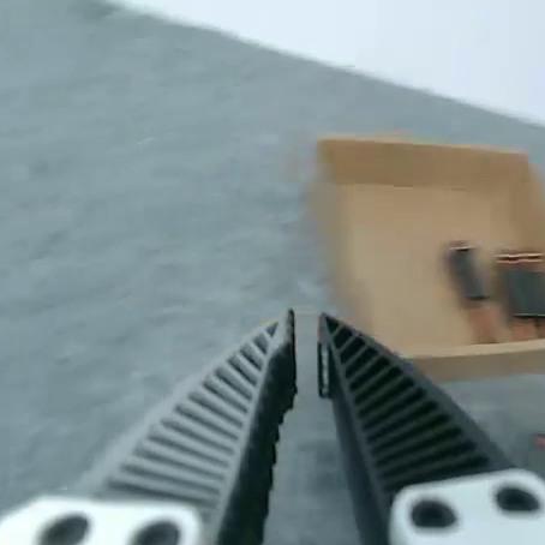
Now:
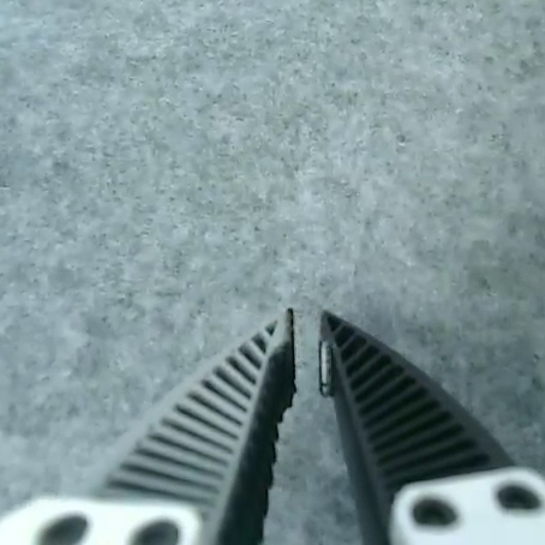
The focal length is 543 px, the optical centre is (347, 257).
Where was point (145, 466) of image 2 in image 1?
on the gripper
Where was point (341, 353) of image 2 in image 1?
on the gripper
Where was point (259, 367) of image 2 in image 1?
on the gripper
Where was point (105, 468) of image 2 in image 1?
on the gripper
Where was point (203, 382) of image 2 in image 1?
on the gripper
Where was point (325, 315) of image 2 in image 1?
on the gripper
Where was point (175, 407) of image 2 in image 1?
on the gripper
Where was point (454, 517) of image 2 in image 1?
on the gripper
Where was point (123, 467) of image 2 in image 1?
on the gripper
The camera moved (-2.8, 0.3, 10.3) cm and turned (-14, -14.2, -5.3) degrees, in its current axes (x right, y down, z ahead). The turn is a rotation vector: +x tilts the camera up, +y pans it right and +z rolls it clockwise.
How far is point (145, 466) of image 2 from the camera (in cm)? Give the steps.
In image 1: it moves with the camera, so can't triangulate
Estimated depth ≈ 8.4 cm
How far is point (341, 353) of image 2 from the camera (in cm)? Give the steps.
In image 1: it moves with the camera, so can't triangulate
Estimated depth ≈ 11.2 cm
